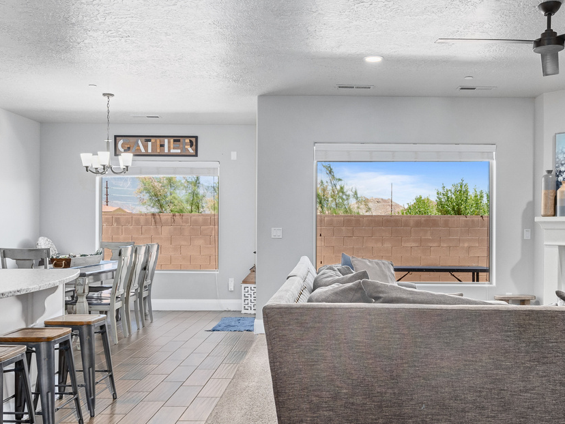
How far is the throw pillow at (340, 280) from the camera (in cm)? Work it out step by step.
Edge pixels: (313, 284), (367, 272)
Real size ≈ 31.8 cm
Apparent size = √((367 - 313)² + (284 - 272)²) = 55 px
Focal length ≈ 600 px
Distance = focal length × real size / apparent size = 600 × 31.8 / 55 = 346.9 cm
